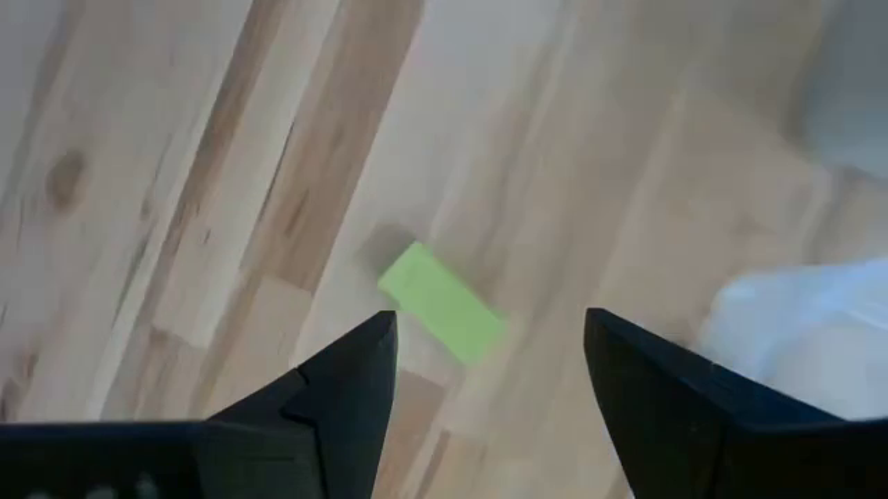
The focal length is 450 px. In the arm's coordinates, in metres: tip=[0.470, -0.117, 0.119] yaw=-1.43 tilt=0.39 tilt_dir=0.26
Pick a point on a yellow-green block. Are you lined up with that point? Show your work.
Yellow-green block: pixel (443, 322)
Where the gripper would land: (485, 293)
Offset right in the image ~ -0.021 m
Offset up in the image ~ -0.013 m
Image right, in the arm's axes = (cos(yaw), sin(yaw)) = (cos(-1.43), sin(-1.43)) = (0.140, -0.990)
Image up, in the arm's axes = (-sin(yaw), cos(yaw)) = (0.990, 0.140)
Move = offset right * image right + offset up * image up = -0.021 * (0.140, -0.990) + (-0.013) * (0.990, 0.140) = (-0.016, 0.019) m
New position = tip + move = (0.470, -0.117) + (-0.016, 0.019) = (0.454, -0.098) m
Length of the move = sqrt((-0.016)**2 + 0.019**2) = 0.025 m
Lined up (within 0.02 m)? 0.025 >= 0.02, so no
